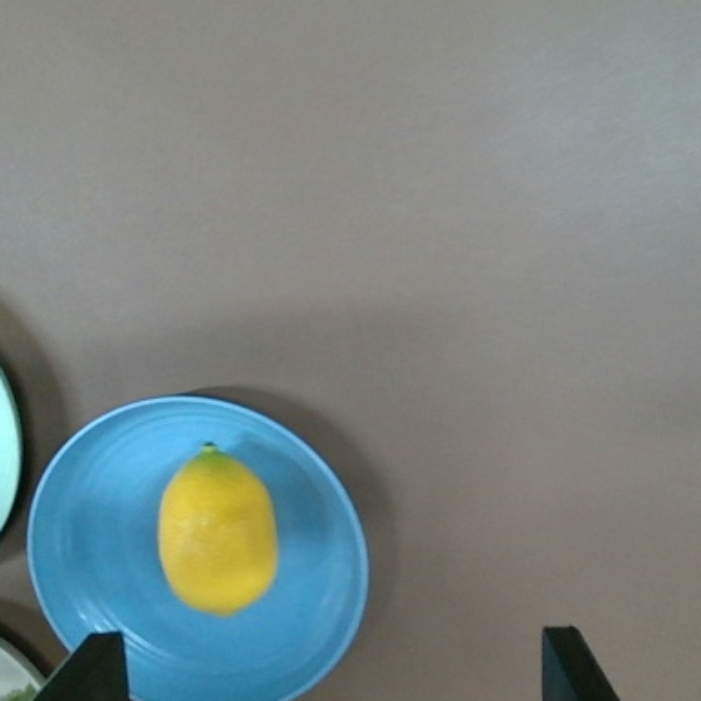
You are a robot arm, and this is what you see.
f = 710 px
To line up with the blue plate located at (199, 665), should the gripper sidestep left or right?
=> left
In the photo, do the fingertips sit to the right or to the left of the lemon?
=> right
The blue plate located at (199, 665) remains still. In the picture, must the lemon travel down or up to get to it?
=> down
